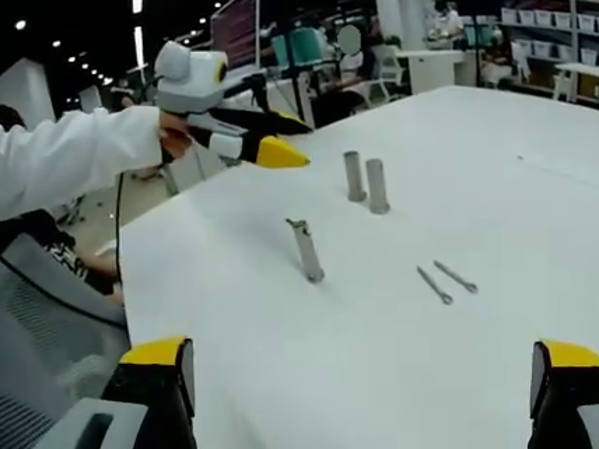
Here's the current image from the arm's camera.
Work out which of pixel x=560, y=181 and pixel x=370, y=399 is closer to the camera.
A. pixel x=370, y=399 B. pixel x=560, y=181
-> A
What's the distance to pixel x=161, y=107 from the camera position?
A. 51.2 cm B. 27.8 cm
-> B
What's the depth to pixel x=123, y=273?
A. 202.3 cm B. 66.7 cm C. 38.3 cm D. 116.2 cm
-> C
